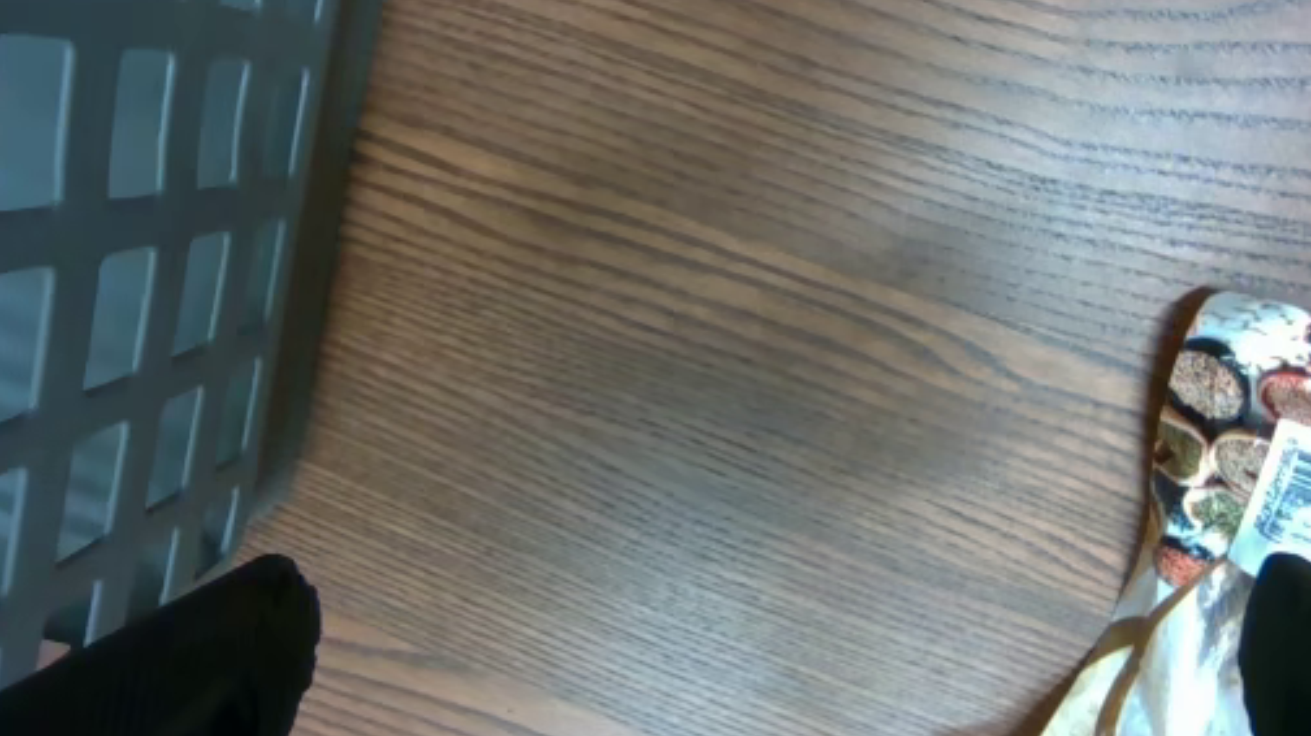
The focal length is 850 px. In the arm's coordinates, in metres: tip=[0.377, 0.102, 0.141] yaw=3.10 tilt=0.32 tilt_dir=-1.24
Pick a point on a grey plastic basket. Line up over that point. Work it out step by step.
Grey plastic basket: pixel (141, 16)
Spot straight below the gripper: (822, 346)
Error right in the image ≈ -0.109 m
Error up in the image ≈ 0.074 m
Image right, in the arm's axes = (cos(yaw), sin(yaw)) = (cos(3.10), sin(3.10)) = (-0.999, 0.042)
Image up, in the arm's axes = (-sin(yaw), cos(yaw)) = (-0.042, -0.999)
Move = error right * image right + error up * image up = -0.109 * (-0.999, 0.042) + 0.074 * (-0.042, -0.999) = (0.106, -0.079) m
Goal = tip + move = (0.377, 0.102) + (0.106, -0.079) = (0.483, 0.023) m
Length of the move = sqrt(0.106^2 + (-0.079)^2) = 0.132 m
Lined up already (within 0.02 m)? 0.132 >= 0.02, so no
